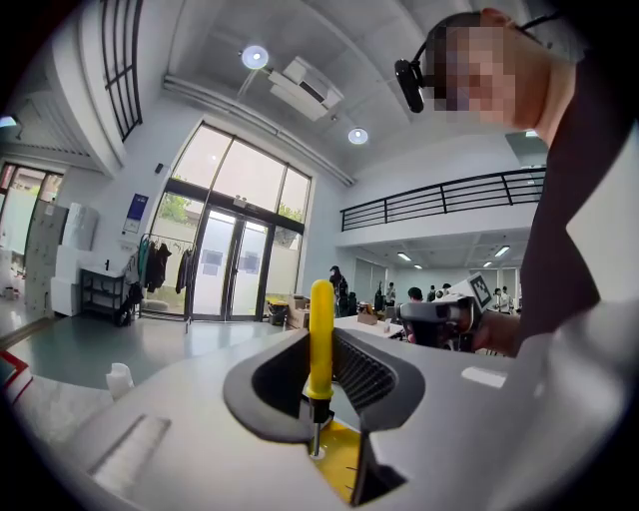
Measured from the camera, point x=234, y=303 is 298.1 centimetres away.
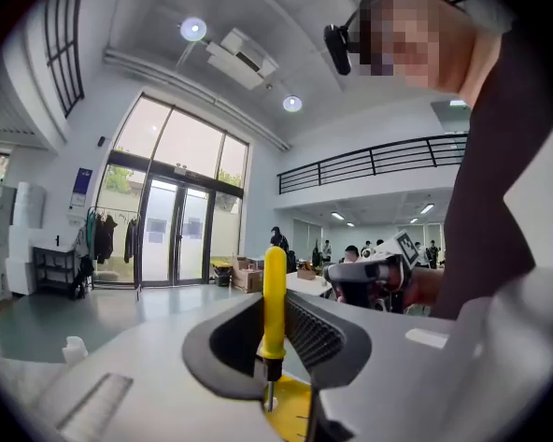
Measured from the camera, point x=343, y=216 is 528.5 centimetres away.
